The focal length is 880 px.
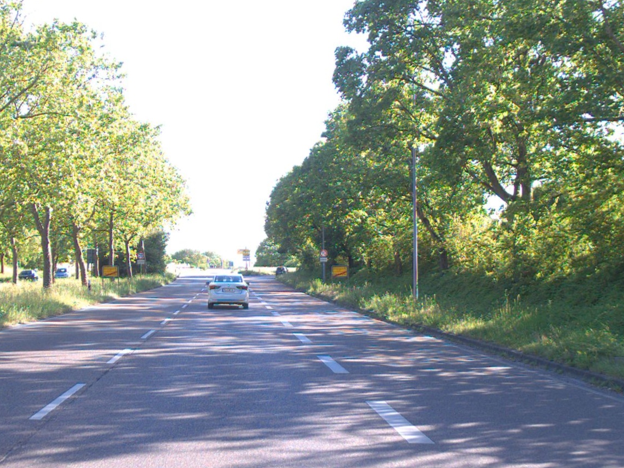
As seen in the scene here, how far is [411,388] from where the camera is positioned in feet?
42.1

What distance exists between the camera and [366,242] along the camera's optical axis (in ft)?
190

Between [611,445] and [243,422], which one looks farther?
[243,422]

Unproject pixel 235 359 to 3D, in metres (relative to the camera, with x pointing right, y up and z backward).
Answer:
(-1.46, -2.28, -16.78)

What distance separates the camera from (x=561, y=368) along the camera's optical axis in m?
15.2

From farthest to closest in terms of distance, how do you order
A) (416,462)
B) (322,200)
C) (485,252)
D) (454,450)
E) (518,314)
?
(322,200)
(485,252)
(518,314)
(454,450)
(416,462)

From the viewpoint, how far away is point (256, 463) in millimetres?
7439

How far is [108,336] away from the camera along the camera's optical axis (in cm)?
2250

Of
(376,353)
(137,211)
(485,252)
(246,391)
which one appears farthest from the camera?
(137,211)

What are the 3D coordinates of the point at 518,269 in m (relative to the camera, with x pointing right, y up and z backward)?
(6.71, -1.12, -29.29)

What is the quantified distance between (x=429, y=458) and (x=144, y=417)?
350 centimetres

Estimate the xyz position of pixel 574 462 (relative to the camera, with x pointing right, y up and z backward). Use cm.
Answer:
(227, -189, -776)

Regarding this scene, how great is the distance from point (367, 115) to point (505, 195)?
17.9 feet

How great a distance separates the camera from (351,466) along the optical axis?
294 inches

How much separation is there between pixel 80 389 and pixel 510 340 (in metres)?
10.8

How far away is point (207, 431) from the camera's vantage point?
29.3ft

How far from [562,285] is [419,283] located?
18.6 m

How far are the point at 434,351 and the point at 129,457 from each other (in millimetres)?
12678

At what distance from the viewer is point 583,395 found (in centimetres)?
1230

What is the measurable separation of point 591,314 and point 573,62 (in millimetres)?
5951

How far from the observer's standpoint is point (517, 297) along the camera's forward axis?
28703 millimetres

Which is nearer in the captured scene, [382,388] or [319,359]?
[382,388]

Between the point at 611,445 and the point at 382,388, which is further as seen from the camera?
the point at 382,388
